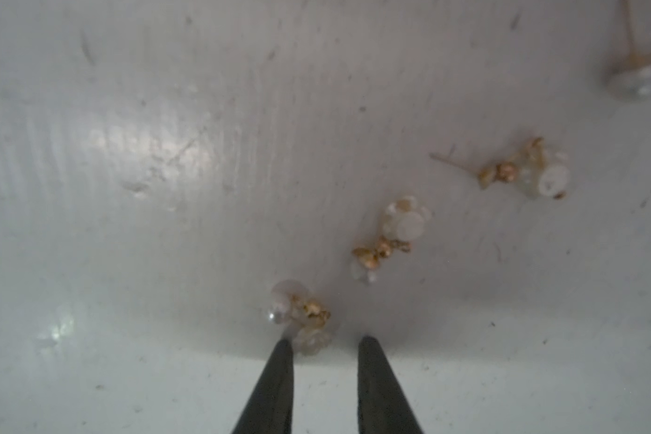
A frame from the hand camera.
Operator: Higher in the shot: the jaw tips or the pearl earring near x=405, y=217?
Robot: In the shot, the pearl earring near x=405, y=217 appears higher than the jaw tips.
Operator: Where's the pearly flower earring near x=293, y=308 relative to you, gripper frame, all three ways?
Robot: Approximately 6mm to the left, 17mm up and 0mm back.
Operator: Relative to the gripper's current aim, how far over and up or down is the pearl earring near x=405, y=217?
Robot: Roughly 21mm to the right and 45mm up.
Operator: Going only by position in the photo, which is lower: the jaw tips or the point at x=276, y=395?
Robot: In the photo, the point at x=276, y=395 appears lower than the jaw tips.
